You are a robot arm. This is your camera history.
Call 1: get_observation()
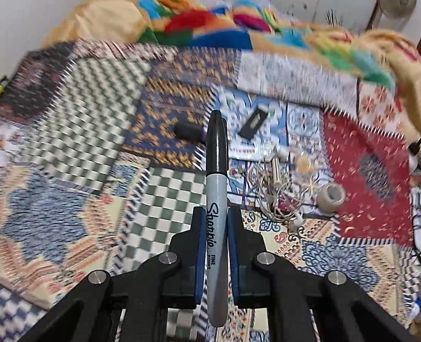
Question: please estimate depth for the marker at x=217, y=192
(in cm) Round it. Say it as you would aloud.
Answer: thirteen centimetres

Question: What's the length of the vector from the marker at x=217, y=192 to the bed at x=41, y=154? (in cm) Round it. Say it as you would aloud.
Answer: thirty-two centimetres

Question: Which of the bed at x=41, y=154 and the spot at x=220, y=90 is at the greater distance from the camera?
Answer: the spot at x=220, y=90

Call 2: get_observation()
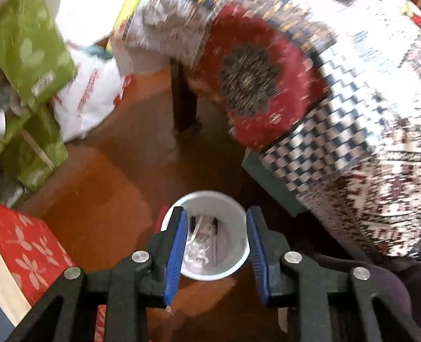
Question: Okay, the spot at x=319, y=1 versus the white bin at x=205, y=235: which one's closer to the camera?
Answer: the spot at x=319, y=1

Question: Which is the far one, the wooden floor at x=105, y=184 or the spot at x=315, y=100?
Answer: the wooden floor at x=105, y=184

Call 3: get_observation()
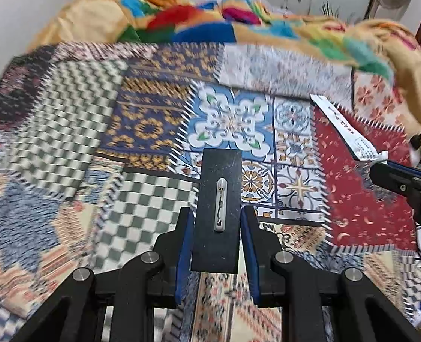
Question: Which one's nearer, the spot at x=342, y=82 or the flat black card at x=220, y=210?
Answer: the flat black card at x=220, y=210

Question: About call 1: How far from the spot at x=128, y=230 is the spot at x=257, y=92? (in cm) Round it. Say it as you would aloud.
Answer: thirty-one centimetres

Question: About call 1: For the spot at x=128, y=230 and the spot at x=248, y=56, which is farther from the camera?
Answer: the spot at x=248, y=56

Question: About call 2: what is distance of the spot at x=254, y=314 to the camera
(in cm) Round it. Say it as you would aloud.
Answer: fifty-six centimetres

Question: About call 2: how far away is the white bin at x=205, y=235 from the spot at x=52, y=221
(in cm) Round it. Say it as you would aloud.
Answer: forty-nine centimetres

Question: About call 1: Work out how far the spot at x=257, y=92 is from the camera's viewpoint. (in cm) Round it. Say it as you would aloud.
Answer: forty centimetres

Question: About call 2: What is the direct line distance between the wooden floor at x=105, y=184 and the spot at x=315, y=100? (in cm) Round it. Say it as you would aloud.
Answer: sixty-three centimetres

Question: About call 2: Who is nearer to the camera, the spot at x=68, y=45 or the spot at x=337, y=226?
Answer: the spot at x=337, y=226

